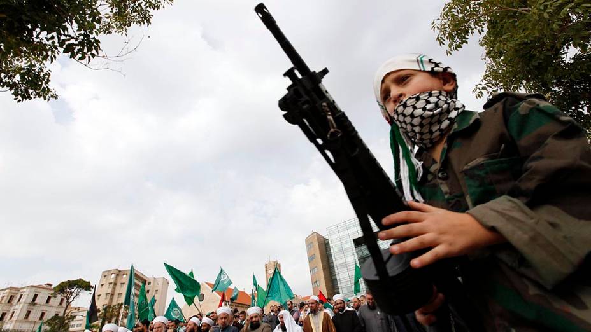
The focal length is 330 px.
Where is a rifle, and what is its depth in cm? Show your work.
Position in the image: (354, 179)
Edges: (260, 3), (415, 308)
Span in pixels = sqrt((415 - 260)**2 + (308 - 3)**2) = 342 px
Actual span ~ 69.1 cm
Distance from the camera = focal length * actual span / span in pixels = 330 * 69.1 / 342 = 66.7 cm
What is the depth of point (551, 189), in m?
0.522
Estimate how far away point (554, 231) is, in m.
0.493
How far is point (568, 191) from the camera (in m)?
0.515
